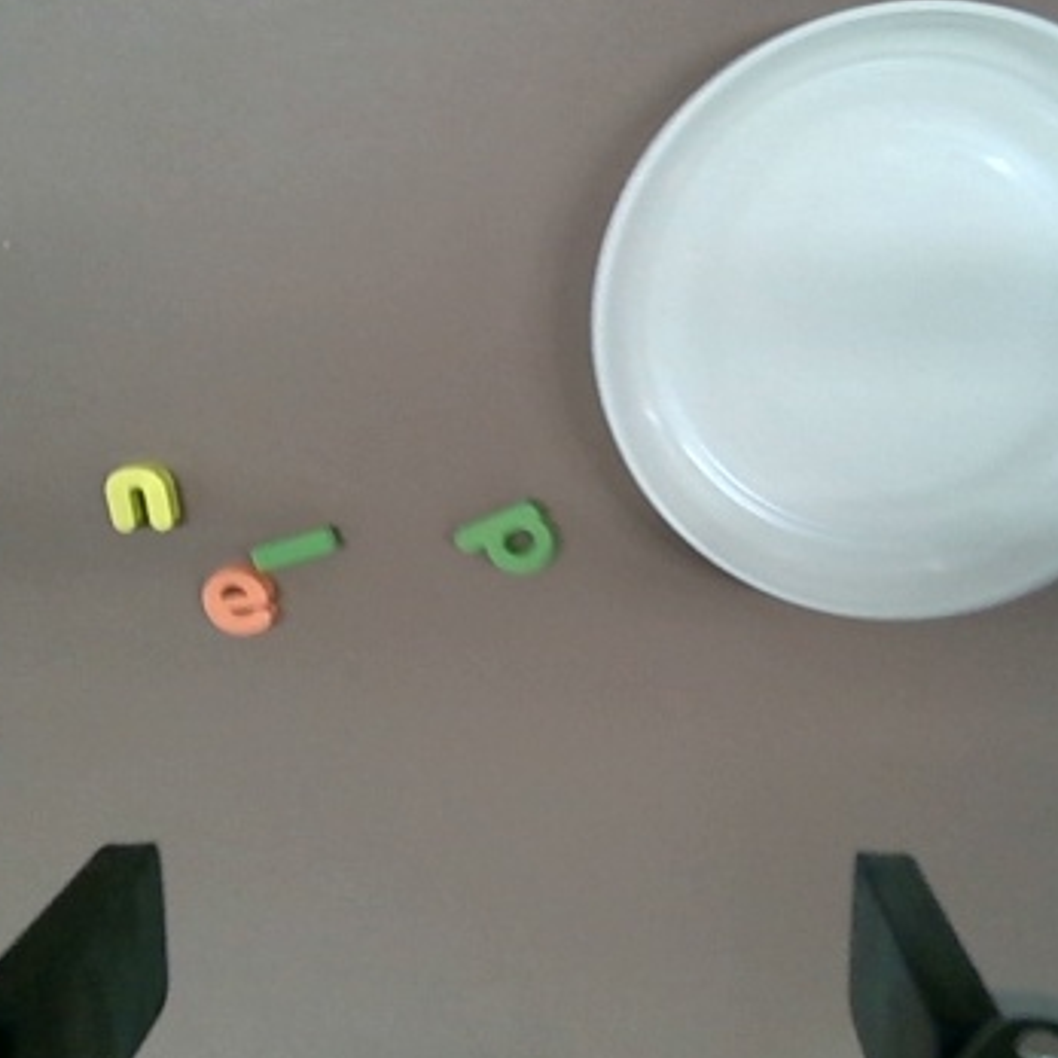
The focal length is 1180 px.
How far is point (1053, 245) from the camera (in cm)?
38.2
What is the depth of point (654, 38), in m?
0.37
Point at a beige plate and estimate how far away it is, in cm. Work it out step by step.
Location: (916, 309)
Edge pixels: (914, 1), (914, 620)
Size in pixels = 620 − 1 = 619 px
Physical size ≈ 19.9 cm
Depth = focal length × physical size ÷ size in pixels = 1180 × 19.9 ÷ 619 = 37.9 cm
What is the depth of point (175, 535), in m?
0.44
